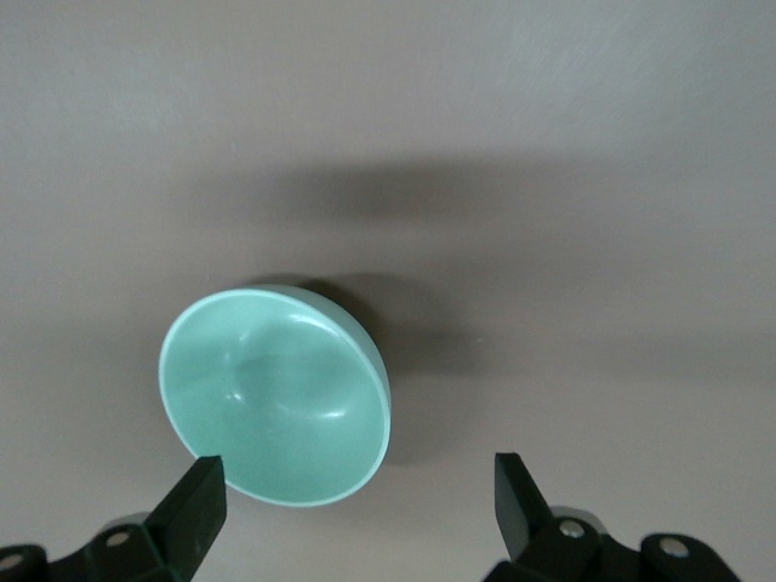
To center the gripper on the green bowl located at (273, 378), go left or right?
Left.
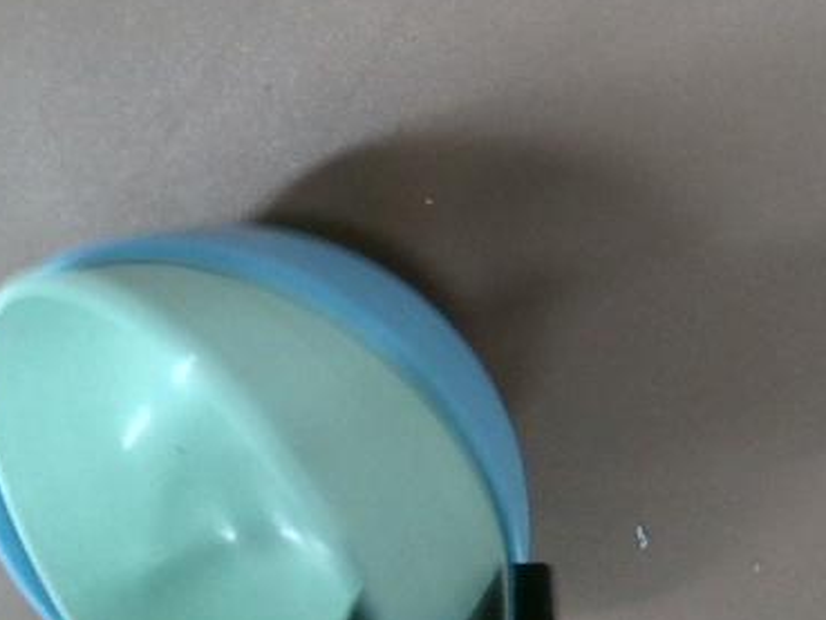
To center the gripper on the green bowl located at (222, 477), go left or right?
Left.
